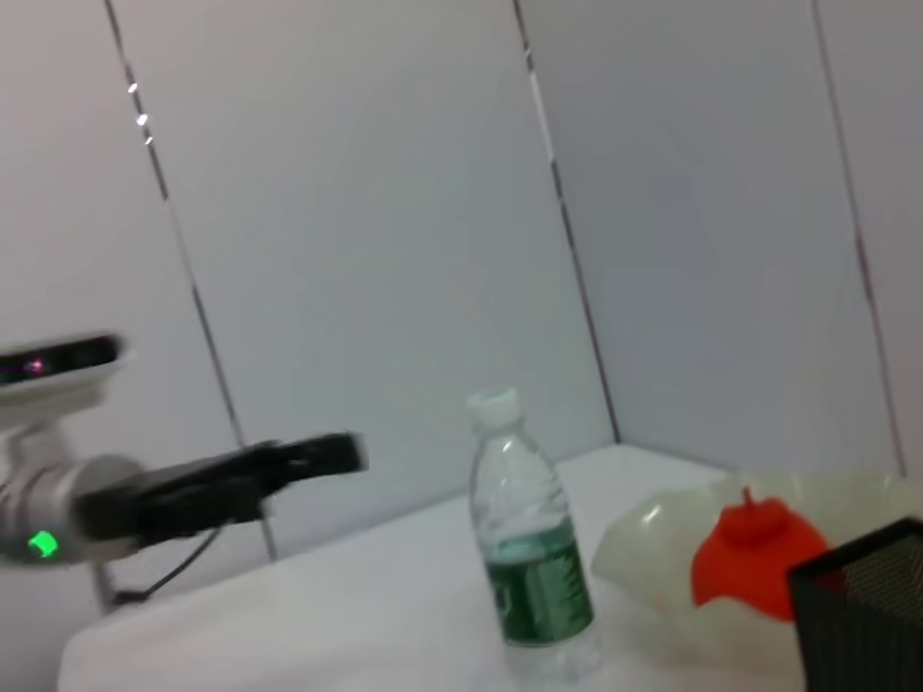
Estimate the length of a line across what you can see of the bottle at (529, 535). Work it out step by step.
Real size ≈ 5.7 cm
Opposite edges: (479, 549), (573, 525)
Apparent size = √((573 - 479)² + (549 - 525)²) = 97 px
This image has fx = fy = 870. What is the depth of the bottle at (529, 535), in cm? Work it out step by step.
Depth = focal length · real size / apparent size = 870 · 5.7 / 97 = 51.1 cm
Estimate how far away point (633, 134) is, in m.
0.807
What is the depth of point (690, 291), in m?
0.794
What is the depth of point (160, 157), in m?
0.815
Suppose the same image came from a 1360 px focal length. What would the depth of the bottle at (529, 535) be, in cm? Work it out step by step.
Depth = focal length · real size / apparent size = 1360 · 5.7 / 97 = 79.9 cm
